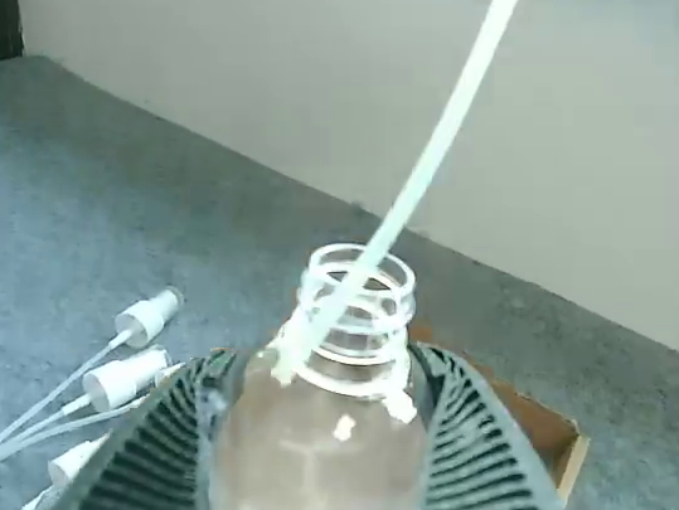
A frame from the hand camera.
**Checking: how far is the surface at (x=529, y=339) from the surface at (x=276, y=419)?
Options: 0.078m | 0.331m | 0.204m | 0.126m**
0.331m

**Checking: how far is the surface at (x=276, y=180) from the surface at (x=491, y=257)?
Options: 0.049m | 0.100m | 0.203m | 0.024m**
0.203m

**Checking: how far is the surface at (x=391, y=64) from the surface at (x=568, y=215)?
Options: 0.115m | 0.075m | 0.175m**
0.175m

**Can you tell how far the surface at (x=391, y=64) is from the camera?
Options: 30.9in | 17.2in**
17.2in

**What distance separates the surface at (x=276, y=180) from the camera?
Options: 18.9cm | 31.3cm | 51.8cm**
51.8cm

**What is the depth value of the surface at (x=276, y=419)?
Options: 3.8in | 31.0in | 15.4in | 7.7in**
3.8in

